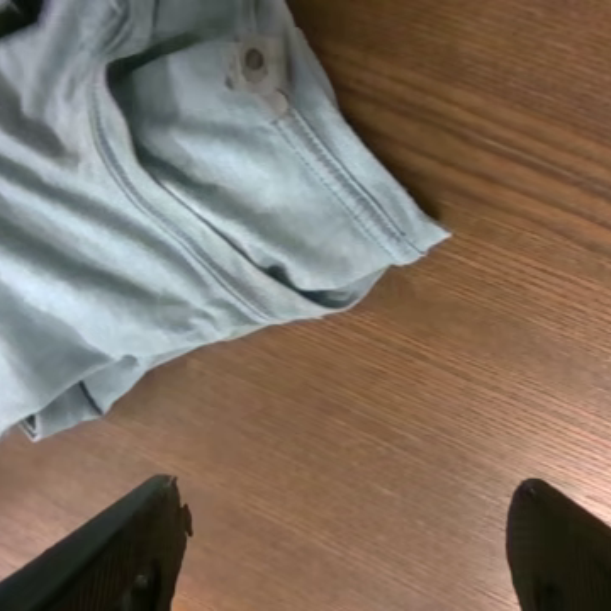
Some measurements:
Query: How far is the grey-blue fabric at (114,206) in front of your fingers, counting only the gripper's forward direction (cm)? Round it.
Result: Approximately 18 cm.
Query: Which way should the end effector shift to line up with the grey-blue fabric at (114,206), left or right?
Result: Left, judging by the image.
